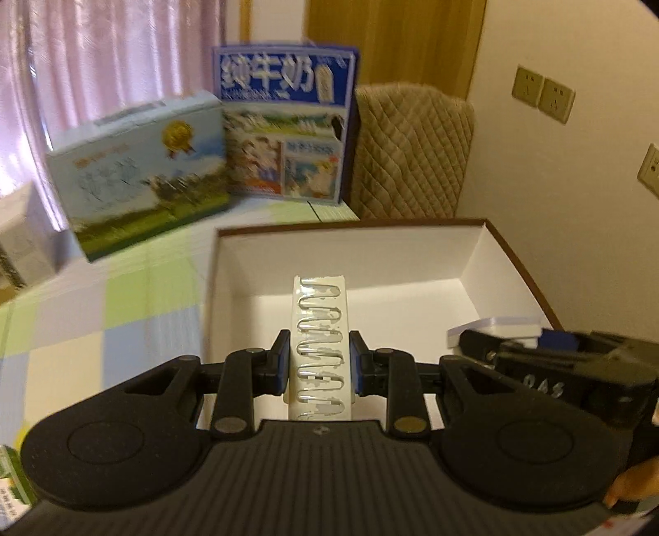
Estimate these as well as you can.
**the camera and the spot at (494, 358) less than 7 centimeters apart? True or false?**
False

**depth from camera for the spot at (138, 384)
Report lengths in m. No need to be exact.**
0.07 meters

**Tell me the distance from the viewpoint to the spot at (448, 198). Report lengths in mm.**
853 millimeters

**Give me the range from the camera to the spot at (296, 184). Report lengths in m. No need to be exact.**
0.54 meters

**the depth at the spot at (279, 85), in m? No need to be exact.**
0.42 meters

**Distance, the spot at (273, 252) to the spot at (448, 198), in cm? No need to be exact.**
69 centimeters

